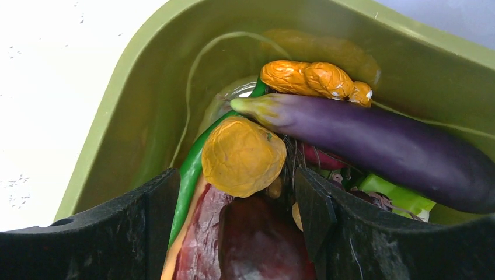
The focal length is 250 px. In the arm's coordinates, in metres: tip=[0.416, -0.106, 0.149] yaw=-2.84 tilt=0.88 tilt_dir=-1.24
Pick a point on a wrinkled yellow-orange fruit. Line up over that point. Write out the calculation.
Wrinkled yellow-orange fruit: at (244, 151)
Going straight down, the gripper lands at: (239, 170)
Offset right in the picture ≈ 0.004 m
Offset up in the picture ≈ 0.011 m
Picture right, in the arm's axes = (cos(yaw), sin(yaw)) = (cos(-2.84), sin(-2.84)) = (-0.955, -0.297)
Picture up, in the arm's axes = (-sin(yaw), cos(yaw)) = (0.297, -0.955)
Move = offset right * picture right + offset up * picture up = 0.004 * (-0.955, -0.297) + 0.011 * (0.297, -0.955) = (-0.001, -0.012) m
Target = tip + move = (0.416, -0.106) + (-0.001, -0.012) = (0.415, -0.118) m
Length of the move = sqrt((-0.001)^2 + (-0.012)^2) = 0.012 m
Lined up already (within 0.02 m)? 0.012 < 0.02, so yes
